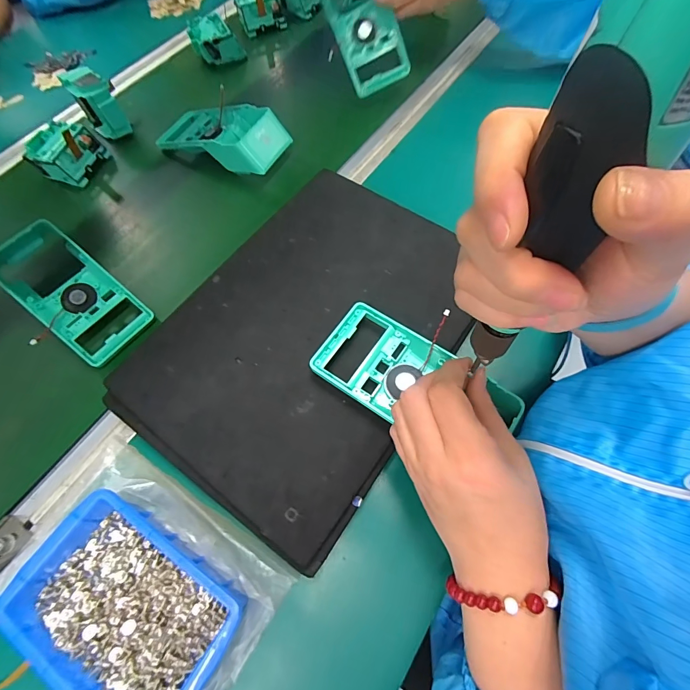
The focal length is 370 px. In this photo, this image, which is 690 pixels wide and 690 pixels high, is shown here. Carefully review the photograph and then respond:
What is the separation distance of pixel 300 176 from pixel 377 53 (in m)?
0.215

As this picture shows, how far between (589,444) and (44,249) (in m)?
0.579

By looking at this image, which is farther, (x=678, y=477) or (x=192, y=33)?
(x=192, y=33)

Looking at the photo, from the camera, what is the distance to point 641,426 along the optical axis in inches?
9.12

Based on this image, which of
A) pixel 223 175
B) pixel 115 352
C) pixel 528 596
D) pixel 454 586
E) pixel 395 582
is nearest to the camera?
pixel 528 596

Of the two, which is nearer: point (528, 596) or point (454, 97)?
point (528, 596)

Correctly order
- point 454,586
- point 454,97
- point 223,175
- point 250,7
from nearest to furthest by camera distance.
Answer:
1. point 454,586
2. point 223,175
3. point 454,97
4. point 250,7

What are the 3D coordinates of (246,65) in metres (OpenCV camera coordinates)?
(-0.167, -0.473, 0.632)

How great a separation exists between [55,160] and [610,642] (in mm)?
703

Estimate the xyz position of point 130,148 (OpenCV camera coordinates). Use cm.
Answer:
(-31.5, -28.8, 54.9)

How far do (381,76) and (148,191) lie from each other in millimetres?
366

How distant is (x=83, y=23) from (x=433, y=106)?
0.702 m

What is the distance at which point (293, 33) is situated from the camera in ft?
2.176

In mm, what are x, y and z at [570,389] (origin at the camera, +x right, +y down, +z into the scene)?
(171, 33, 282)

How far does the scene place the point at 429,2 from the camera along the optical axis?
502mm

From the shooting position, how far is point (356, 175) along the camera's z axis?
488mm

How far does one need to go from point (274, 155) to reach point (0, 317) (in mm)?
382

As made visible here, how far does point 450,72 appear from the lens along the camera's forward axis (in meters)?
0.585

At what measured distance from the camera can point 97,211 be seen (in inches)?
19.94

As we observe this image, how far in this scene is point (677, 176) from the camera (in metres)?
0.105

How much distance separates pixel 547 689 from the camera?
0.663 ft

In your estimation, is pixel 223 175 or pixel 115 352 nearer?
pixel 115 352

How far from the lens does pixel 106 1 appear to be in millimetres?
699
